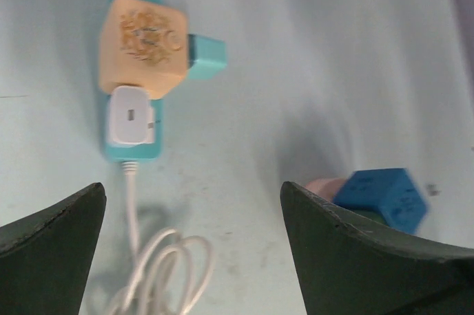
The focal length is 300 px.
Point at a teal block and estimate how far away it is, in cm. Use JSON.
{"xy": [209, 62], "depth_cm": 25.1}
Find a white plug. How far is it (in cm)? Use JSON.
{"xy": [129, 104], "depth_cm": 21.7}
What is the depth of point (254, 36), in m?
0.36
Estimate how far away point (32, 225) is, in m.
0.09
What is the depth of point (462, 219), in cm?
47.9
